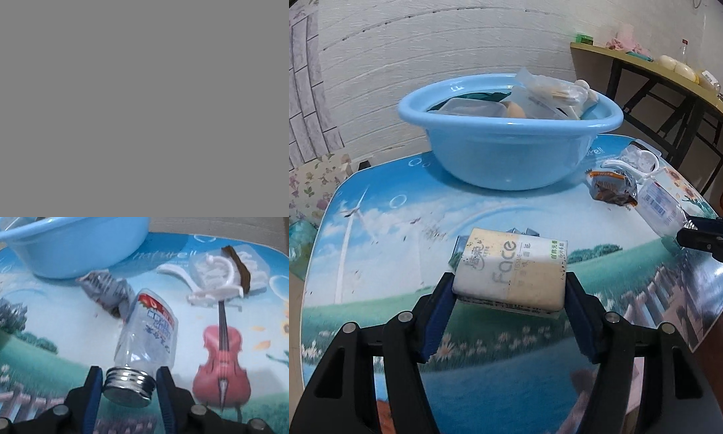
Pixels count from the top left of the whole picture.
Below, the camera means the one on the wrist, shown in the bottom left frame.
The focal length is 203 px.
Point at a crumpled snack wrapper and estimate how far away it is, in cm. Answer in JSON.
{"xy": [108, 294], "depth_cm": 16.9}
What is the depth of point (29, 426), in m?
0.066
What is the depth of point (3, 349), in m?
0.184
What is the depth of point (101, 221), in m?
0.171
